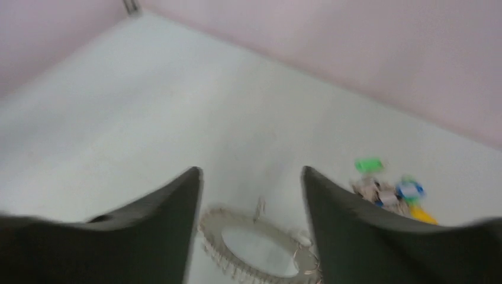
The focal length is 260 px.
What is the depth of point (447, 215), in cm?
41.2
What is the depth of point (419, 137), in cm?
49.8
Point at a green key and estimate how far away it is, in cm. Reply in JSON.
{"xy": [370, 165], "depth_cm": 46.1}
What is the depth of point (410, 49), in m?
0.446
